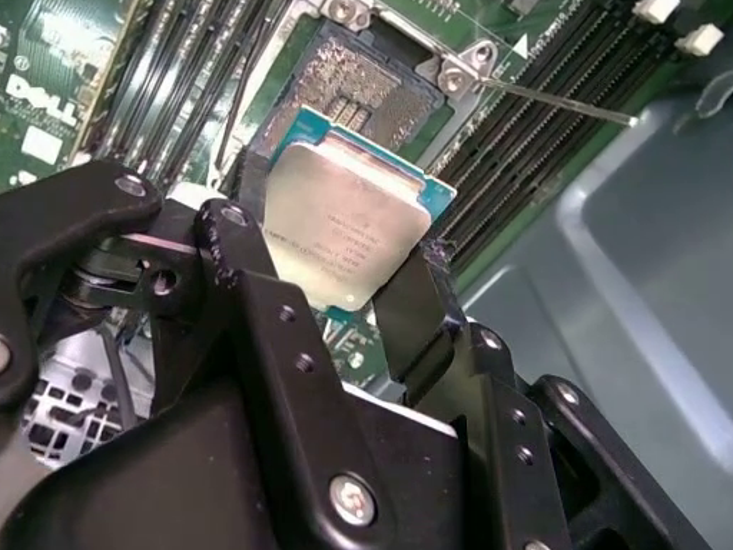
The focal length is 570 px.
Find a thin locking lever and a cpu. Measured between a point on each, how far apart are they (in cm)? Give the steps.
Thin locking lever: pixel (556, 99), depth ≈ 15.7 cm
Cpu: pixel (342, 219), depth ≈ 14.4 cm
Gap in the image plane ≈ 7.0 cm
Depth gap = 15.7 - 14.4 = 1.3 cm
Total distance = √(gap in the image plane² + depth gap²) = √(7.0² + 1.3²) = 7.1 cm
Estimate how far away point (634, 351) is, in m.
0.17
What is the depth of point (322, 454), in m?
0.07
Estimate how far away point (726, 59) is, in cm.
18.4
